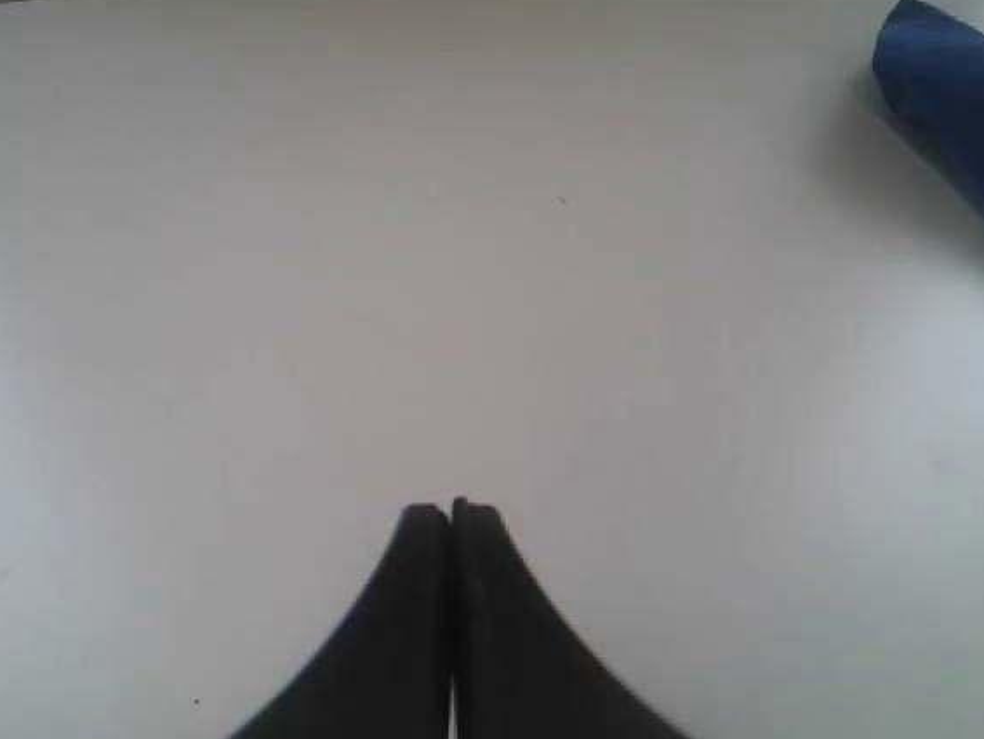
Prompt: How much does the wrist need to advance for the fingertips to be even with the spot near <943, 91>? (in cm) Reply in plain English.
Response: Counting only the direction the gripper points, the spot near <943, 91> is ahead of the jaw tips by 32.5 cm.

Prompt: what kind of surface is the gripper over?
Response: it's a smooth, plain whitish-grey surface with a slight shine and a few tiny specks.

Prompt: How far apart sideways are the gripper tips and the spot near <943, 91>, and in what direction? (in cm) Reply in plain English.
Response: The TCP must translate sideways to align with the spot near <943, 91>, by 23.9 cm to the right.

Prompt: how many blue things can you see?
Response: there's just one, partly cut off at the right edge.

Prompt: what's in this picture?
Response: a mostly bare pale surface with the dark gripper fingers at the bottom and part of a dark blue object in the top right corner.

